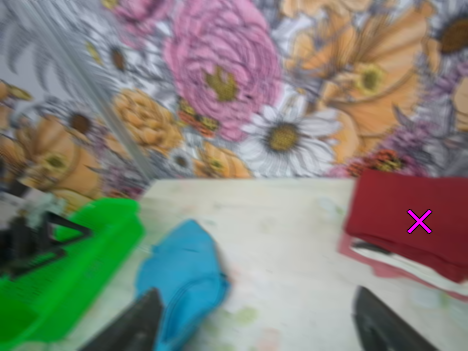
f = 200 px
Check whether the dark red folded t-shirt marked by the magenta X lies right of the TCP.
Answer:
Yes
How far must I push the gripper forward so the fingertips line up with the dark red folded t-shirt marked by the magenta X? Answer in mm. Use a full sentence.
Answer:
Ignoring sideways offset, the dark red folded t-shirt marked by the magenta X is ahead of the fingertips along the gripper's axis by 246 millimetres.
